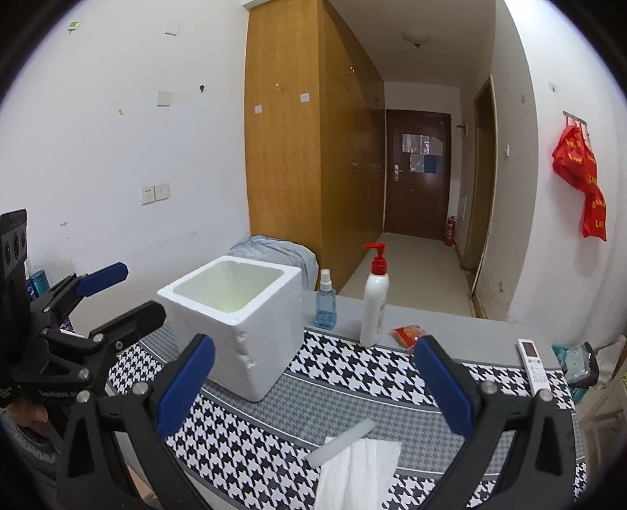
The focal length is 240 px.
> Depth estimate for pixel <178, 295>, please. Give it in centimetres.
The depth is 31 cm.
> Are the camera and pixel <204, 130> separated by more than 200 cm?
no
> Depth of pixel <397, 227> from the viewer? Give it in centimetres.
Around 372 cm.
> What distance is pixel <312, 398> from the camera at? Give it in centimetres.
It's about 33 cm away.
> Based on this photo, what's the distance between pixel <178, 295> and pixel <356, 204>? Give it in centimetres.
Looks like 209 cm.
